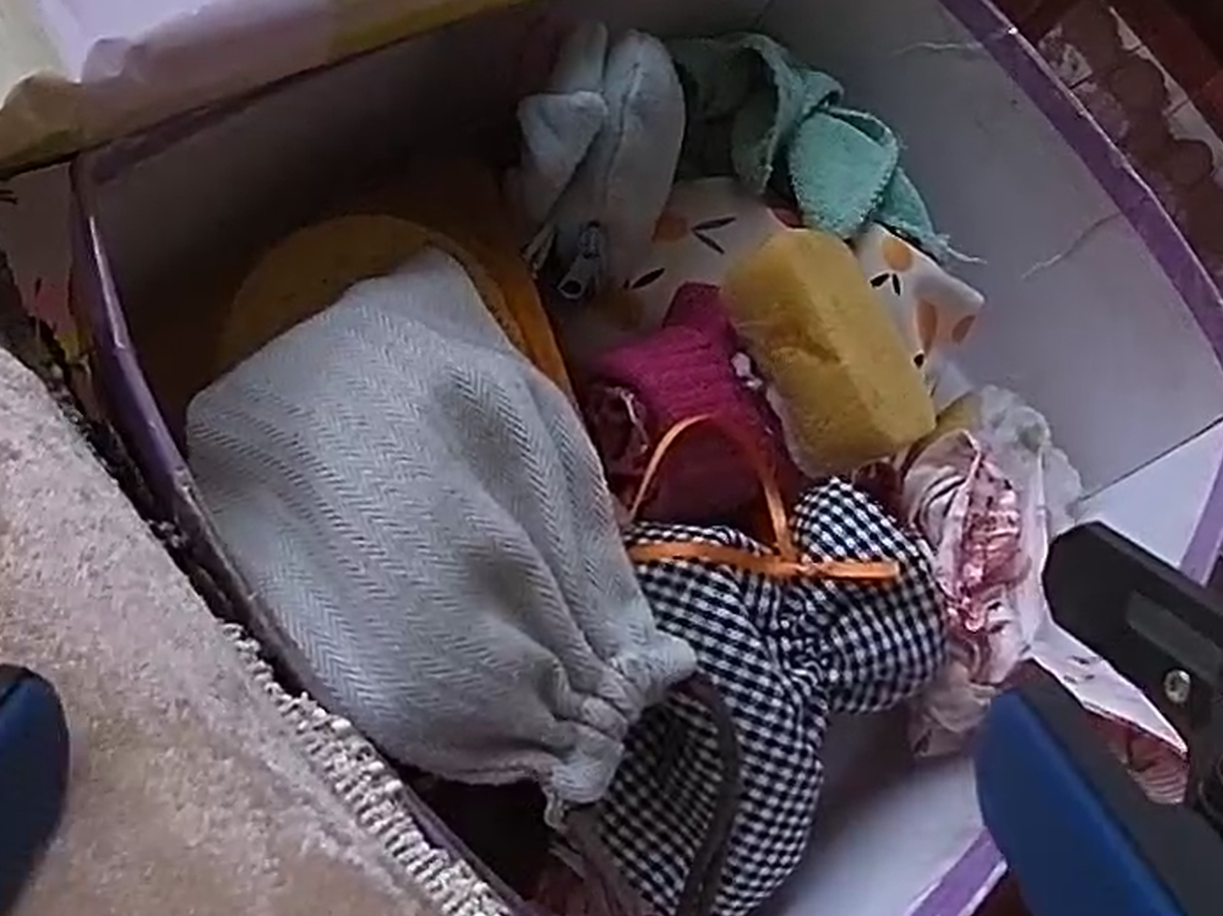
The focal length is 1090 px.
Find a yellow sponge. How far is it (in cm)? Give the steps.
Location: (839, 367)
Opposite edges: (776, 237), (879, 461)
Size in pixels = √((879 - 776)² + (461 - 237)²) = 247 px
Physical size ≈ 6.5 cm
Depth = focal length · physical size / size in pixels = 1090 · 6.5 / 247 = 28.7 cm
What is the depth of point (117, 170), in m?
0.22
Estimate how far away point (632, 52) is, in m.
0.27
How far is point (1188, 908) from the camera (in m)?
0.07
